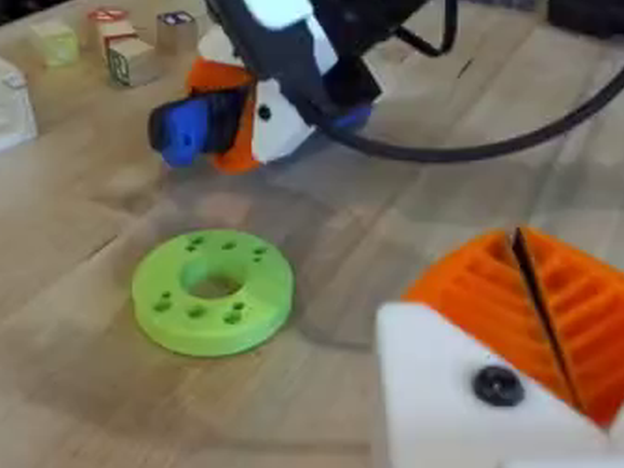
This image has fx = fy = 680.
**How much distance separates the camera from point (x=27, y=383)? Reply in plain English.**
Looking through the camera, point (x=27, y=383) is about 348 millimetres away.

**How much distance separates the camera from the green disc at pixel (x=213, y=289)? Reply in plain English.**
Looking through the camera, the green disc at pixel (x=213, y=289) is about 400 millimetres away.

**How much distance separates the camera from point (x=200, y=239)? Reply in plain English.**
Looking through the camera, point (x=200, y=239) is about 413 millimetres away.

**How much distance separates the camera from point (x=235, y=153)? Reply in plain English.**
Looking through the camera, point (x=235, y=153) is about 459 millimetres away.

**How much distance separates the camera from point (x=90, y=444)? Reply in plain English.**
Looking through the camera, point (x=90, y=444) is about 323 millimetres away.

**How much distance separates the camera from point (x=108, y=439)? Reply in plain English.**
Looking through the camera, point (x=108, y=439) is about 325 millimetres away.

